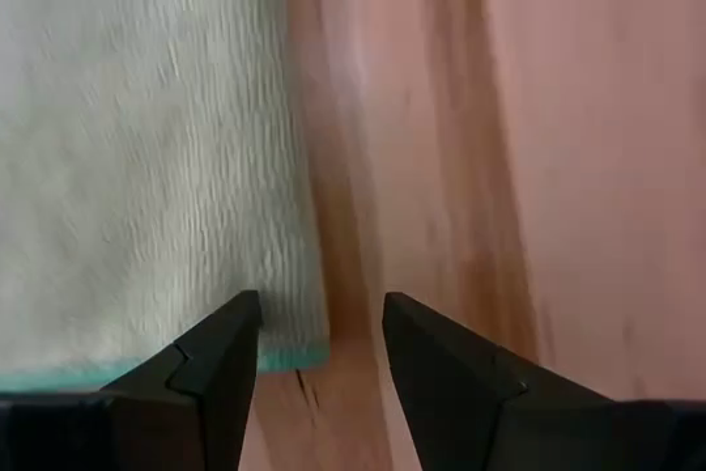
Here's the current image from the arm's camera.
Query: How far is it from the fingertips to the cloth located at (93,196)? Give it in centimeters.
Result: I'd put it at 7.6 cm.
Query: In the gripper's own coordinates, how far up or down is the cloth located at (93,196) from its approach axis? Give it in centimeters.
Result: It's 2.5 cm up in the gripper's frame.
